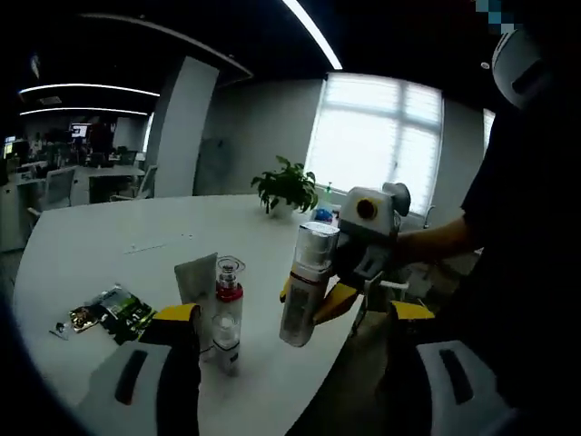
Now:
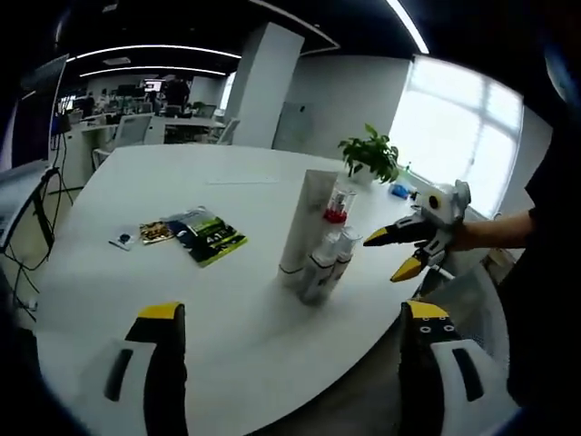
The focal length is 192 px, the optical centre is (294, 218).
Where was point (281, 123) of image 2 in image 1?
[201, 162]
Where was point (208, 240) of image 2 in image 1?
[127, 322]
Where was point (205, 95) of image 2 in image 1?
[129, 136]
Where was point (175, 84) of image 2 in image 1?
[99, 128]
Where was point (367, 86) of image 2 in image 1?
[281, 113]
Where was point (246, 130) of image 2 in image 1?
[166, 174]
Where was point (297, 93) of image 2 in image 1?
[214, 128]
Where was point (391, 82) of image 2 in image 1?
[305, 104]
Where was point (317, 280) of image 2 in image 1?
[227, 359]
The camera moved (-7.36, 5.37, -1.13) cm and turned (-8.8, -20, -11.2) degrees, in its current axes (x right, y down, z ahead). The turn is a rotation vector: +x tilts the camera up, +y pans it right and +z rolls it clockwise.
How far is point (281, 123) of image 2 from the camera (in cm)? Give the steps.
Same point in image 1: (201, 162)
Lens distortion: too large to triangulate
Depth ≈ 369.2 cm
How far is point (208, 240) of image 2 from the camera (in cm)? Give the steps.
Same point in image 1: (127, 322)
Lens distortion: too large to triangulate
Depth ≈ 33.3 cm
